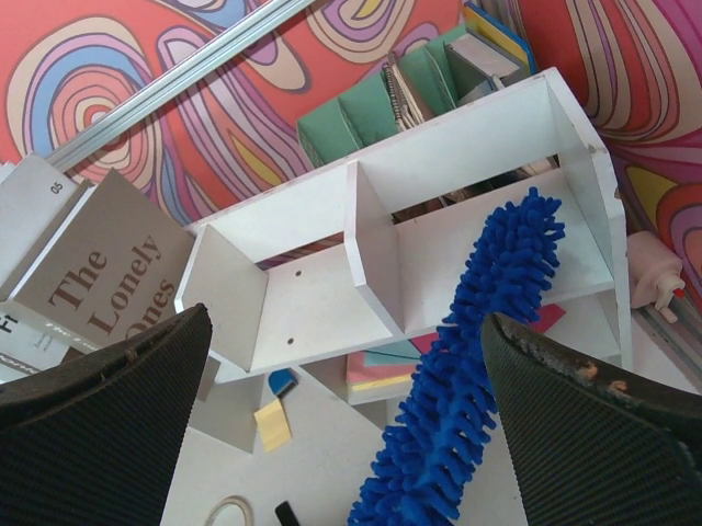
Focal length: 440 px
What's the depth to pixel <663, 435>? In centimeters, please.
Roughly 6.4 centimeters
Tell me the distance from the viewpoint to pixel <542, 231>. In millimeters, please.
Roughly 336 millimeters
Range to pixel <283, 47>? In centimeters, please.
Roughly 67.1 centimeters
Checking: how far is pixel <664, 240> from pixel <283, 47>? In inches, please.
Roughly 23.6 inches
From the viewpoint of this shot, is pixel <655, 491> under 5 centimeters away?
No
